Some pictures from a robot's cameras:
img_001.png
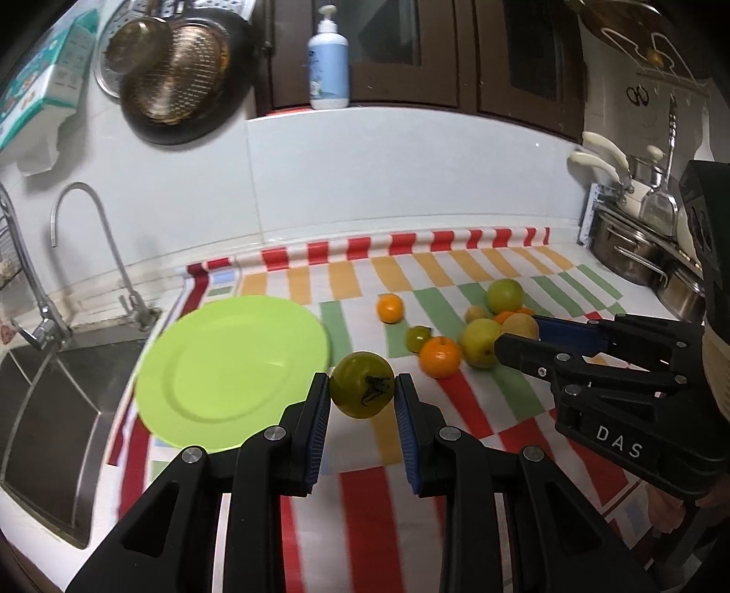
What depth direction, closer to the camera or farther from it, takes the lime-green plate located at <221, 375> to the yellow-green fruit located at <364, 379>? closer
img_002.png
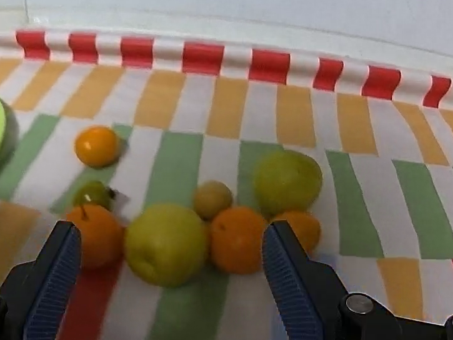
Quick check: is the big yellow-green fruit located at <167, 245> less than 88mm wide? yep
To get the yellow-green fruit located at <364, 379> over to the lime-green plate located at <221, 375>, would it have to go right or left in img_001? left
